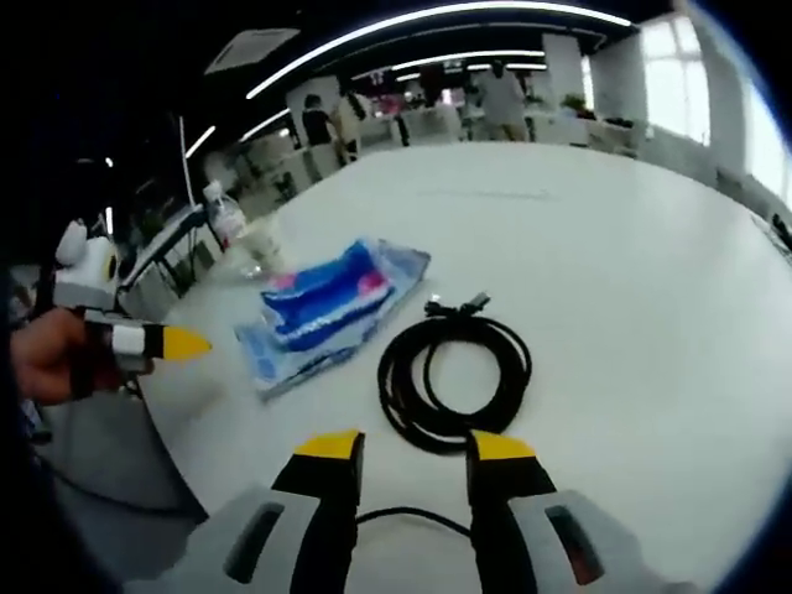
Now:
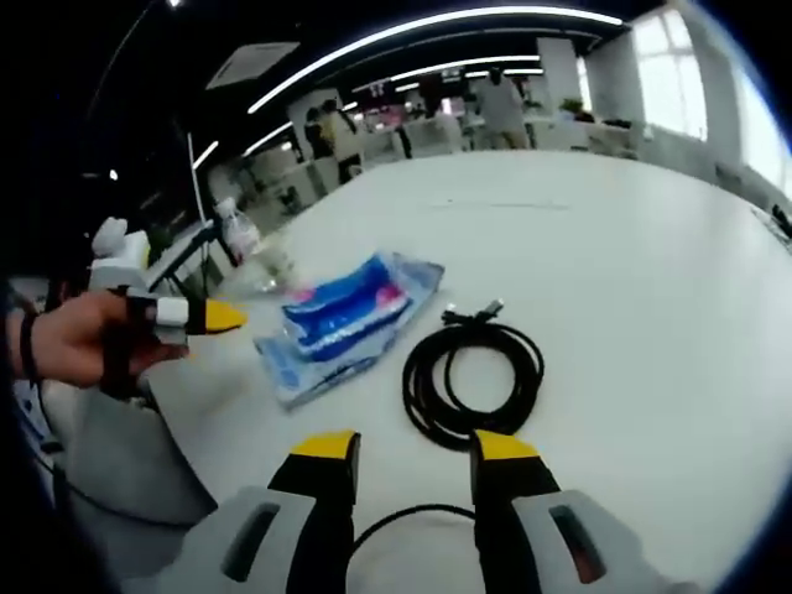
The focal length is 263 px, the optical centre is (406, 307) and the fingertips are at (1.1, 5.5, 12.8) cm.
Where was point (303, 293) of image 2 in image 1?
[285, 279]
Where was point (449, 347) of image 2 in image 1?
[431, 340]
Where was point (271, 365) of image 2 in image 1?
[249, 354]
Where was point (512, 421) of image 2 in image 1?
[499, 420]
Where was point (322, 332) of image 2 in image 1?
[301, 320]
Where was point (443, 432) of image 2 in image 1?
[420, 432]
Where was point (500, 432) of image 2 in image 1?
[491, 431]
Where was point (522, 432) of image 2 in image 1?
[511, 431]
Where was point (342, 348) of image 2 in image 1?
[320, 337]
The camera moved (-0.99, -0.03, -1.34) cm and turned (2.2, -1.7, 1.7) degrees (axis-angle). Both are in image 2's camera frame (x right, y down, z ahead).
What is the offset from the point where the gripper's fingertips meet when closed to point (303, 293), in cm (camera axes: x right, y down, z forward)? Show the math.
Same point in image 1: (285, 279)
Lens distortion: small
With the camera's turn undone = (285, 279) rotated by (-2.2, 1.7, -1.7) degrees = (294, 293)
Disparity in x = 294 - 303 = -9 px, too small to triangulate
Depth ~ 30.5 cm
Right of the camera ~ -12.6 cm
Down from the camera ~ -1.7 cm
From the fingertips = (right, down, depth) - fingertips = (-12.6, -1.7, 30.5) - (1.1, 5.5, 12.8) = (-13.7, -7.2, 17.7) cm
Would closing now pinch that exact spot? no
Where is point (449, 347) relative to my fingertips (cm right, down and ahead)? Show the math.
Same point in image 1: (431, 340)
Lens distortion: small
With the camera's turn undone = (431, 340) rotated by (-2.2, 1.7, -1.7) degrees = (440, 350)
Disparity in x = 440 - 449 = -9 px, too small to triangulate
Depth ~ 22.5 cm
Right of the camera = (x - centre x) * depth / focal length = (449 - 406) * 22.5 / 263 = 3.7 cm
Down from the camera = (y - centre y) * depth / focal length = (347 - 307) * 22.5 / 263 = 3.4 cm
From the fingertips = (right, down, depth) - fingertips = (3.7, 3.4, 22.5) - (1.1, 5.5, 12.8) = (2.6, -2.1, 9.7) cm
Would closing now pinch that exact spot? no
